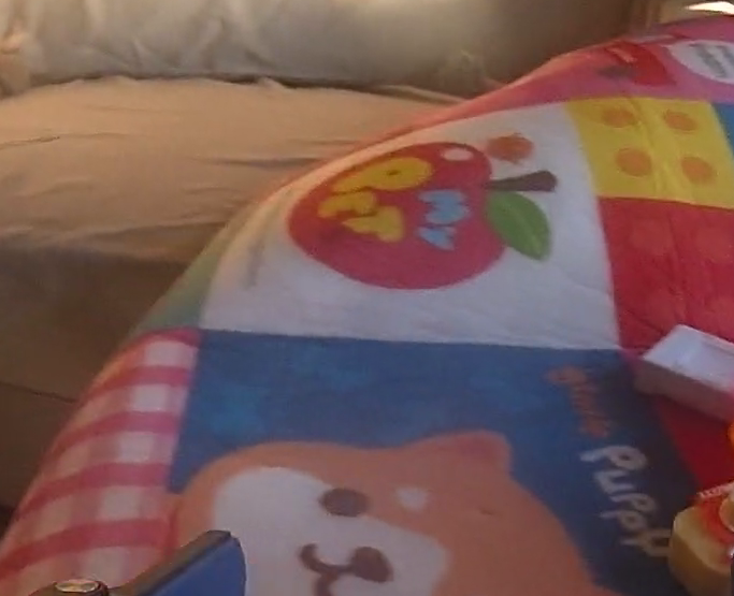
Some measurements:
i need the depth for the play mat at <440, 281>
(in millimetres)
392 millimetres

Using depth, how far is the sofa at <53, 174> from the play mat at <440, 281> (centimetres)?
58.9 centimetres

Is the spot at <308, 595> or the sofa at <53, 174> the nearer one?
The spot at <308, 595>

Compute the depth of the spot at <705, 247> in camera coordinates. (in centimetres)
42.0 centimetres

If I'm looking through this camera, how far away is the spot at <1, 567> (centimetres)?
26.4 centimetres

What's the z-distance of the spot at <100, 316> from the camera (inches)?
29.3 inches

